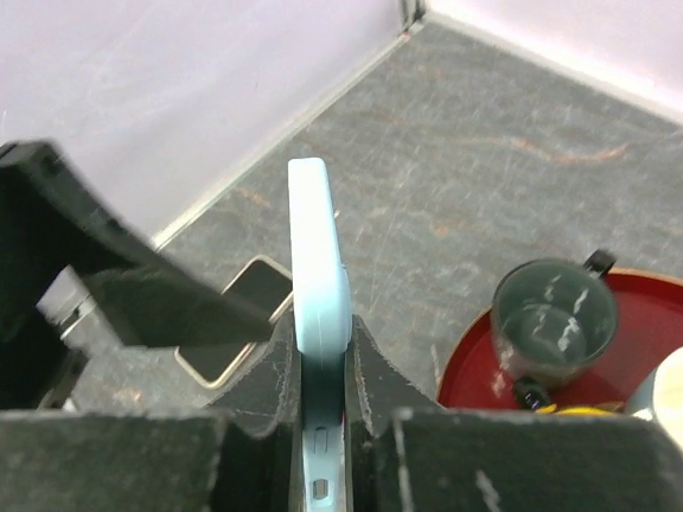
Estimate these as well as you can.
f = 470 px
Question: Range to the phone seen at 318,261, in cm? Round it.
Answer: 11

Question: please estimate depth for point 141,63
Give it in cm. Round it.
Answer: 53

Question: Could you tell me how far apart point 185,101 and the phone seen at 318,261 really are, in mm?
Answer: 558

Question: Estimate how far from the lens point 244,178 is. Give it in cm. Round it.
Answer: 63

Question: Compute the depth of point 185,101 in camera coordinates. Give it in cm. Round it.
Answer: 60

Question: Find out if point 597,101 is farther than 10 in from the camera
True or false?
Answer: True.

